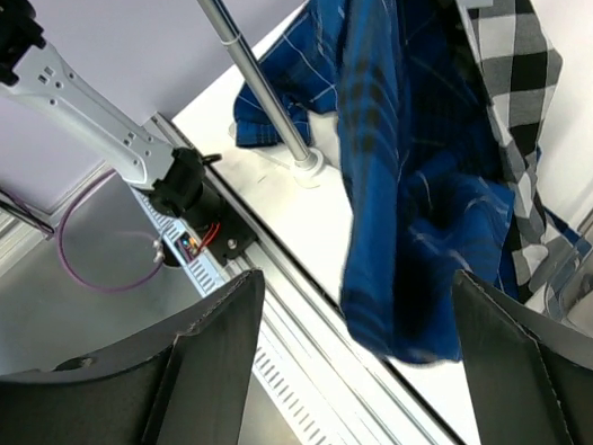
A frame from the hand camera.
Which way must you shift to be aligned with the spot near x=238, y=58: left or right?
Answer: Left
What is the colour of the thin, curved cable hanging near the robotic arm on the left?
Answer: The thin, curved cable is purple.
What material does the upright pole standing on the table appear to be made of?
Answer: The pole appears to be made of metal.
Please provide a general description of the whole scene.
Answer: Two dark gripper fingers extend into the foreground, facing patterned fabric above a tabletop. A second robotic arm reaches in from the left near the table's edge, and an upright pole stands on the table. The floor is visible below the table's edge.
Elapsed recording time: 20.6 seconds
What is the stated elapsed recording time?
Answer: 20.6 seconds
